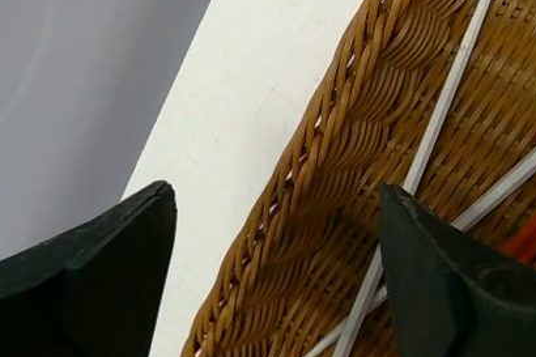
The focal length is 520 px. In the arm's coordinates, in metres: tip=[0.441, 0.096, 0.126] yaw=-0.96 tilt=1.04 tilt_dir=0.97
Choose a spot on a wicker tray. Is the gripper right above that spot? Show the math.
Wicker tray: pixel (330, 145)
Spot straight below the gripper: (403, 183)
Gap right in the picture ~ -0.013 m
Gap up in the picture ~ 0.016 m
Picture right, in the arm's axes = (cos(yaw), sin(yaw)) = (cos(-0.96), sin(-0.96)) = (0.574, -0.819)
Picture up, in the arm's axes = (-sin(yaw), cos(yaw)) = (0.819, 0.574)
Move = gap right * picture right + gap up * picture up = -0.013 * (0.574, -0.819) + 0.016 * (0.819, 0.574) = (0.006, 0.020) m
Goal = tip + move = (0.441, 0.096) + (0.006, 0.020) = (0.447, 0.116) m
Distance to move = sqrt(0.006**2 + 0.020**2) = 0.021 m
Lined up (within 0.02 m)? 0.021 >= 0.02, so no
